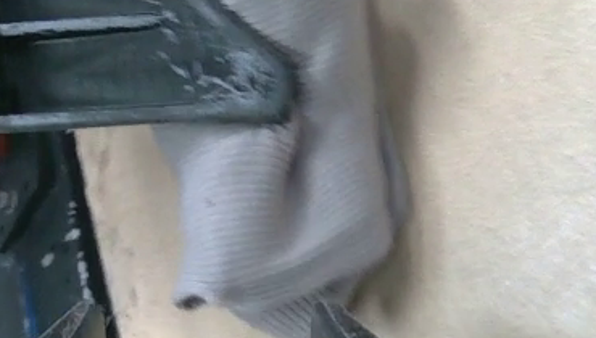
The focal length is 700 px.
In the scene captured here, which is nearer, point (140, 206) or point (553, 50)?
point (553, 50)

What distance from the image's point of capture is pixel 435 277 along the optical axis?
0.17m

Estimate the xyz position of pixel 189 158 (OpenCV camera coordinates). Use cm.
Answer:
(-2.6, -0.2, 16.2)

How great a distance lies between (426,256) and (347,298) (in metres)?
0.02

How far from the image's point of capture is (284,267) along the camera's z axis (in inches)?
6.24

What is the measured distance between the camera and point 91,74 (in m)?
0.17

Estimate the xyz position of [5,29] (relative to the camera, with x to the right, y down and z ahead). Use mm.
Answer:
(-69, -33, 162)

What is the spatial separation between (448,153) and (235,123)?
0.05 m

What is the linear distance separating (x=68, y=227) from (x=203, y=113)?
200 millimetres

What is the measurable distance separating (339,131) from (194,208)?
0.04 metres

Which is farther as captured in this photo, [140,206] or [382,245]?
[140,206]

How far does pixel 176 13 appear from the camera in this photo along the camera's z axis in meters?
0.16

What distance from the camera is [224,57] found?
0.519ft

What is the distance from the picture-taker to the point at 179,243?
0.26m

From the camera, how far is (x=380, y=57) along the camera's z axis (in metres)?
0.20

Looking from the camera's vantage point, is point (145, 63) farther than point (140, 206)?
No

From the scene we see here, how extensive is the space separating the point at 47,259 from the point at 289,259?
0.747 feet

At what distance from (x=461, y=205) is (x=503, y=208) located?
11mm

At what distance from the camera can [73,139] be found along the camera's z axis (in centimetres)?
36.2

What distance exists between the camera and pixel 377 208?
0.547 feet

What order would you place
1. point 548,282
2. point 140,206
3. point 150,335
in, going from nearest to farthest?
point 548,282 → point 150,335 → point 140,206

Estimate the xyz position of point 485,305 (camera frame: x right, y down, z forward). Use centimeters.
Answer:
(4.0, 3.0, 15.6)

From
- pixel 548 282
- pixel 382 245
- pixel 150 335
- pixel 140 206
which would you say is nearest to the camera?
pixel 548 282
